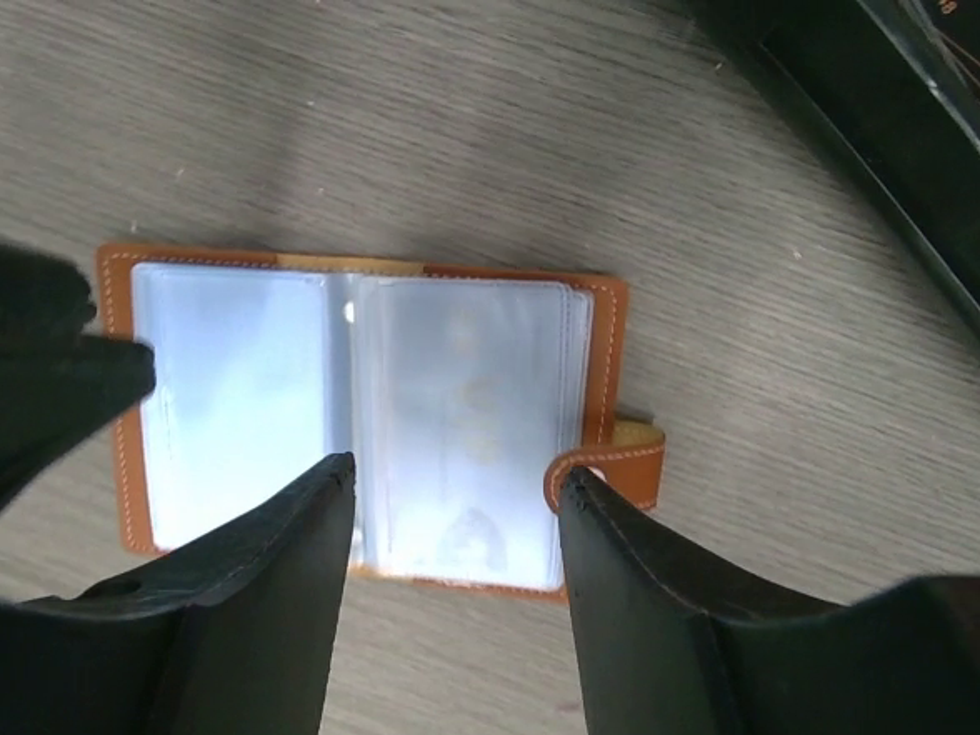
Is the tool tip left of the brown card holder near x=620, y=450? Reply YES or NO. YES
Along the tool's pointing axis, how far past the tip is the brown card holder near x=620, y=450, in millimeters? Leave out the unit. 19
